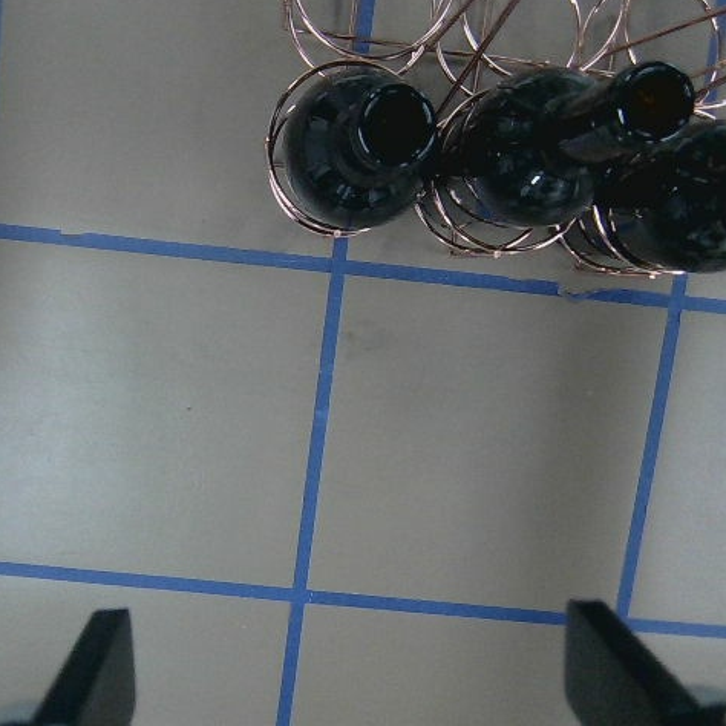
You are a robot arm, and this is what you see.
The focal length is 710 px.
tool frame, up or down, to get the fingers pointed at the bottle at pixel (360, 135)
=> Up.
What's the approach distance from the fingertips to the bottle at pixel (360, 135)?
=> About 8.5 centimeters.
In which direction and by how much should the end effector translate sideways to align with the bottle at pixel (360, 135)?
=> Right by 1.0 centimeters.
